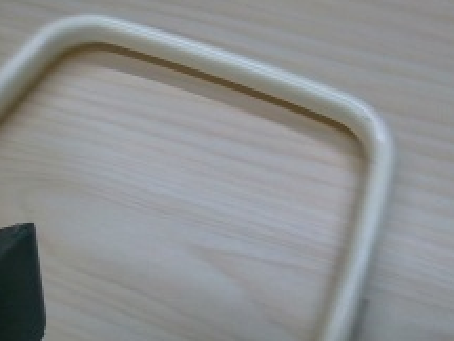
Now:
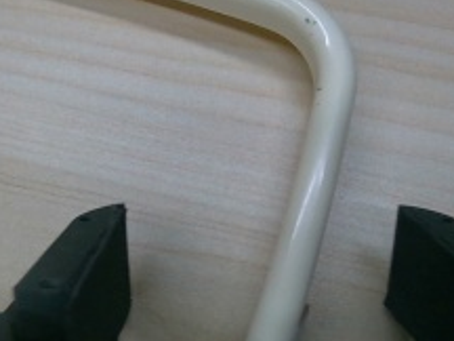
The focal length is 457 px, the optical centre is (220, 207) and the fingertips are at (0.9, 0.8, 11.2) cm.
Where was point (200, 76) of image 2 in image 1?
[286, 148]
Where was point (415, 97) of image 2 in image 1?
[434, 172]
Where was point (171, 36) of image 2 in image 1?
[266, 120]
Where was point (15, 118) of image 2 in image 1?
[160, 167]
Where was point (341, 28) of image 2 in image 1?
[387, 124]
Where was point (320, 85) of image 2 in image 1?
[375, 160]
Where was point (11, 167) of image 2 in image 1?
[158, 199]
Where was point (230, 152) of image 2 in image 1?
[307, 200]
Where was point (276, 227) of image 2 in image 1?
[340, 251]
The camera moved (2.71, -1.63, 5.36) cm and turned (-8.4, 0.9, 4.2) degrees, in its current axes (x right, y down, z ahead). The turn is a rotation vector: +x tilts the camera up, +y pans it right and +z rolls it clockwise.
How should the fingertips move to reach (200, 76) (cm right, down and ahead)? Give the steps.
In image 1: (286, 148)
Lens distortion: small
Corrected for the turn = (286, 148) rotated by (8.4, -0.9, -4.2) degrees = (273, 74)
Shift in x = 273 - 200 = 73 px
Pixels from centre = 273 - 220 = 53 px
Depth = (focal length · move right - pixels from centre · move ahead) / shift = (457 · 2.71 - 53 · 5.36) / 73 = (1238.47 - 284.08) / 73 = 954.39 / 73 = 13.1 cm
Right of the camera = (x - centre x) · depth / focal length = (200 - 220) · 13.1 / 457 = -0.6 cm
Down from the camera = (y - centre y) · depth / focal length = (76 - 207) · 13.1 / 457 = -3.8 cm
From the fingertips = (right, down, depth) - fingertips = (-0.6, -3.8, 13.1) - (0.9, 0.8, 11.2) = (-1.5, -4.6, 1.9) cm
Between the fingers? no
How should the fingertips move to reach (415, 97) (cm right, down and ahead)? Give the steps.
In image 1: (434, 172)
Lens distortion: small, but the point shifts too little to triangulate reliably
Depth by eye ≈ 12.5 cm
Right of the camera = (x - centre x) · depth / focal length = (415 - 220) · 12.5 / 457 = 5.3 cm
Down from the camera = (y - centre y) · depth / focal length = (97 - 207) · 12.5 / 457 = -3.0 cm
From the fingertips = (right, down, depth) - fingertips = (5.3, -3.0, 12.5) - (0.9, 0.8, 11.2) = (4.4, -3.8, 1.3) cm
Between the fingers? no
